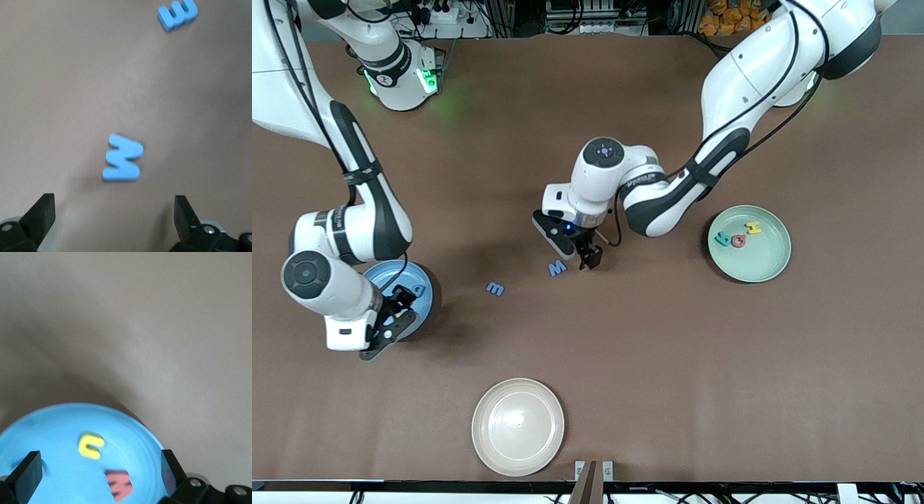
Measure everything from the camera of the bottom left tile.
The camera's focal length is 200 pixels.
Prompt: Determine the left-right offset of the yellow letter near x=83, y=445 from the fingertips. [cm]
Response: left by 2.1

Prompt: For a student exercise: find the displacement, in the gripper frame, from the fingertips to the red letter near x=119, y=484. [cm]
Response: right by 1.6, down by 6.2 and forward by 5.1

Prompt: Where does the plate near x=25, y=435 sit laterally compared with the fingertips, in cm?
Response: left by 7.7

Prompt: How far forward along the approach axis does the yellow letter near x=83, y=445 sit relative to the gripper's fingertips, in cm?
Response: 4.7

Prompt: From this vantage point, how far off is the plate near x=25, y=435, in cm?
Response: 20.0

